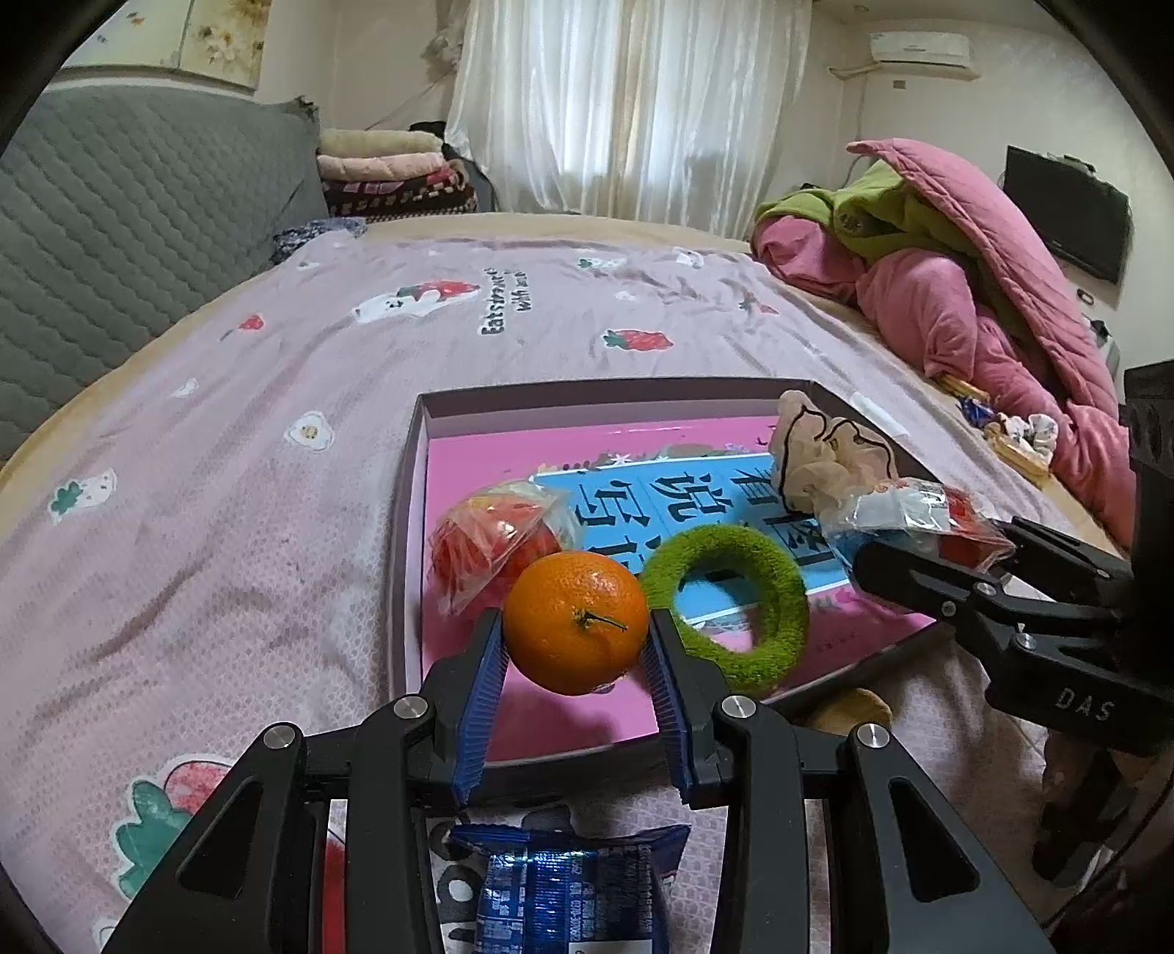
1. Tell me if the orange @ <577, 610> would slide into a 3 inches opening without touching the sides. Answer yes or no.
Yes
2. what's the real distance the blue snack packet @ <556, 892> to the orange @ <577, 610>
3.0 inches
